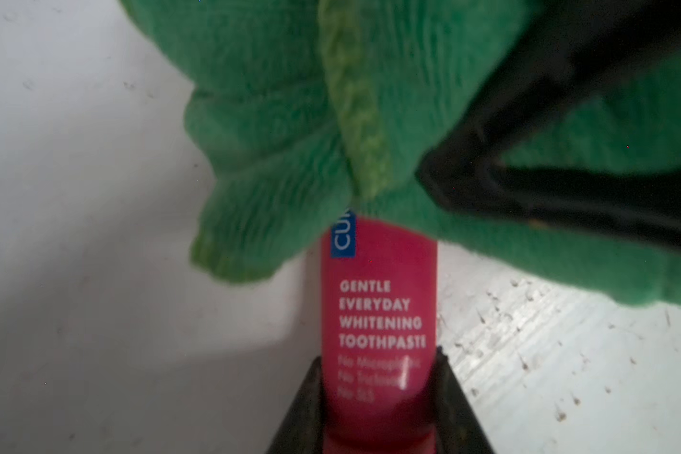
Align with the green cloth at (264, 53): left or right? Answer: left
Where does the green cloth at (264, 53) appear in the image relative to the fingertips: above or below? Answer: above
